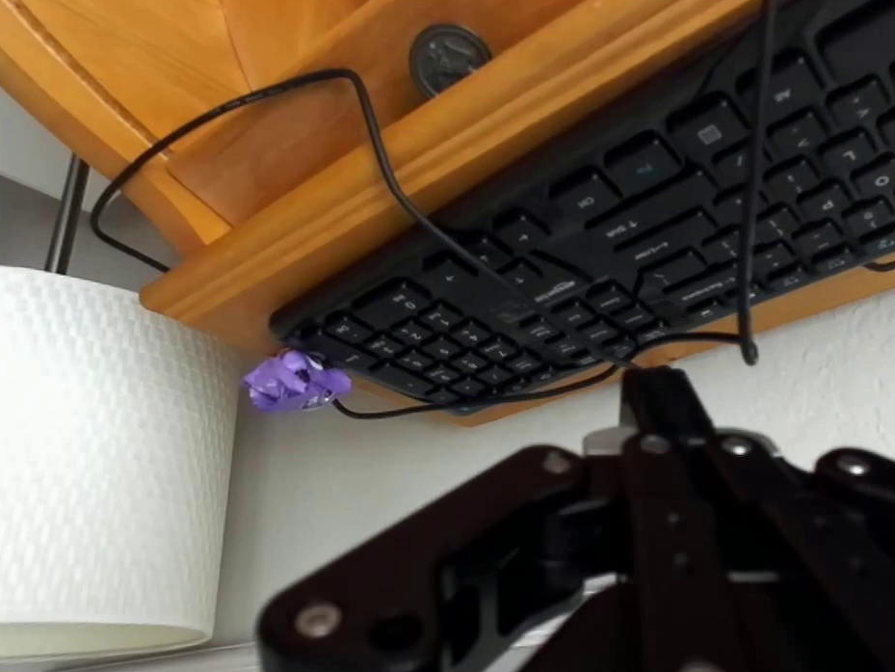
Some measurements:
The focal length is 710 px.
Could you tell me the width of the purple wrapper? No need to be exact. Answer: 1 in wide.
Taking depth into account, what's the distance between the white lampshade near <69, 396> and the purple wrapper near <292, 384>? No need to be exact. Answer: I get 9 in.
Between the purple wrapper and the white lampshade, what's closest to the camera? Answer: That would be the purple wrapper.
